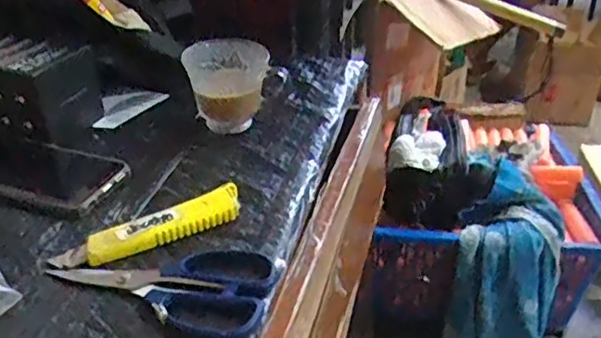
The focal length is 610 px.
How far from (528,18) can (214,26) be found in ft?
2.945

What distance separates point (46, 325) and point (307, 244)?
0.216 meters

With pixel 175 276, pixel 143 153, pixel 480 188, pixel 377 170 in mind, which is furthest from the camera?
pixel 480 188

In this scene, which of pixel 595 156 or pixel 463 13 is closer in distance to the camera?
pixel 463 13

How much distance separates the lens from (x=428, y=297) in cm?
102.8

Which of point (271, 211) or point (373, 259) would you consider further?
point (373, 259)

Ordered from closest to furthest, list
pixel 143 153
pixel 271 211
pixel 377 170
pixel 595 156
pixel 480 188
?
1. pixel 271 211
2. pixel 143 153
3. pixel 377 170
4. pixel 480 188
5. pixel 595 156

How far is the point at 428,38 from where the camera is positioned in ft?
4.174

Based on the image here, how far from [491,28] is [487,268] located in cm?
69.8

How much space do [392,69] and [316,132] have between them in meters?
0.754

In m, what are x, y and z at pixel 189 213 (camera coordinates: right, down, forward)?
(-0.090, 0.036, 0.493)

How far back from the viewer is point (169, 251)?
47.2cm

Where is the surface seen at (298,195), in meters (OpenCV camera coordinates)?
(-0.002, 0.023, 0.540)

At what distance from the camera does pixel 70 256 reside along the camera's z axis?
467 mm

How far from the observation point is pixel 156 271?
0.447m

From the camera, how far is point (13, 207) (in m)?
0.517

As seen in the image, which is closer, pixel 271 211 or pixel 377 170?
pixel 271 211

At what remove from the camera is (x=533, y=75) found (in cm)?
263.8

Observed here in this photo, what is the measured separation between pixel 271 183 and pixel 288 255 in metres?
0.097

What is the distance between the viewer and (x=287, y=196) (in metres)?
0.539

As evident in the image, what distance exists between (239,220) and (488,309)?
1.904 ft

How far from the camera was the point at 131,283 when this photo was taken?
43.9 centimetres

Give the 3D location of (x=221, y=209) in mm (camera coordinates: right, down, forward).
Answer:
(-65, 33, 499)
